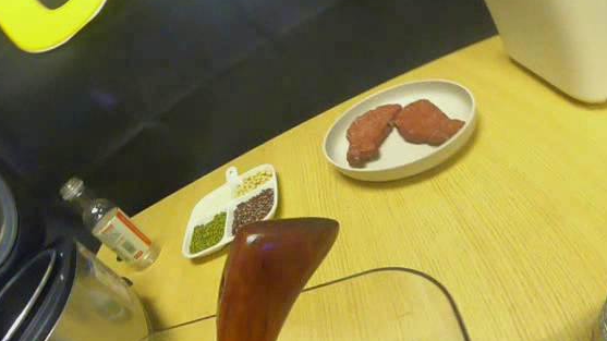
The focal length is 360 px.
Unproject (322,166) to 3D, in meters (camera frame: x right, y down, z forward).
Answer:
(0.027, -0.007, 0.505)

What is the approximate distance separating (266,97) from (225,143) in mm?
141

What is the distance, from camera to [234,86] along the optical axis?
672mm

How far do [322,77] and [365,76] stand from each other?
92mm

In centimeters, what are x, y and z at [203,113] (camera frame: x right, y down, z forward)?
(-20.2, -13.6, 68.6)

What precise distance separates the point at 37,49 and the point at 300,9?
55.5 centimetres

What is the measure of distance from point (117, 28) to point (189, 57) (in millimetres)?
170

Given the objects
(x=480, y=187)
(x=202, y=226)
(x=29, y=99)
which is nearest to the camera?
(x=480, y=187)

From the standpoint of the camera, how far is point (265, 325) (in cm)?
9.4

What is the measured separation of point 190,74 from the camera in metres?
0.65

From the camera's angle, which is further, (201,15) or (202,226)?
(201,15)

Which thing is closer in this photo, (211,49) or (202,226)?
(202,226)

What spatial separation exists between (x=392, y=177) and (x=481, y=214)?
0.12 meters

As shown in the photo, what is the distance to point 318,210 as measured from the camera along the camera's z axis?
0.42 metres

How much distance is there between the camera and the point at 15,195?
0.31 m

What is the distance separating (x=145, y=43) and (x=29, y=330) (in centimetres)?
61.3

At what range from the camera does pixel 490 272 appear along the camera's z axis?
0.23 meters

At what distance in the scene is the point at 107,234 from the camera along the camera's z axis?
0.46 metres

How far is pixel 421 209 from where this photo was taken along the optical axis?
33.4 centimetres

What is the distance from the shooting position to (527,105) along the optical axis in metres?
0.37

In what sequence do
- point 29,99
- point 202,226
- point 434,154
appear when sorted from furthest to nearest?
point 29,99 → point 202,226 → point 434,154

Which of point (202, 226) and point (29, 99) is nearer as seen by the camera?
point (202, 226)

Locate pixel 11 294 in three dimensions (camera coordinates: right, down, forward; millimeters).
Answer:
(-363, 167, 292)
